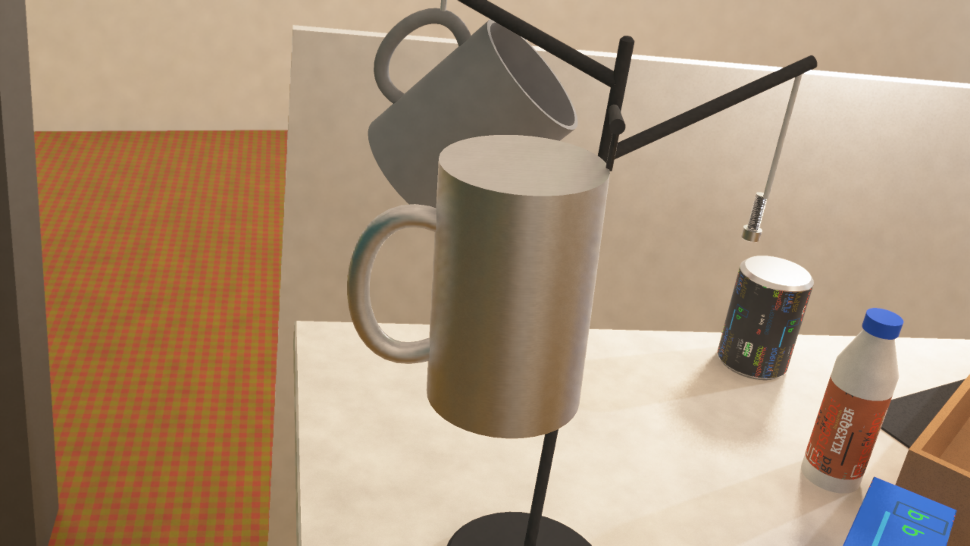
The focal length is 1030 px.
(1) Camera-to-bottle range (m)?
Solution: 0.867
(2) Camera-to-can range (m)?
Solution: 1.027
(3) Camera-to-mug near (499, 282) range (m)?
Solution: 0.410
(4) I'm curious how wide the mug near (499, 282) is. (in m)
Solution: 0.103
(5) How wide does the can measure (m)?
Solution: 0.072
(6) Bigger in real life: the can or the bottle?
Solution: bottle
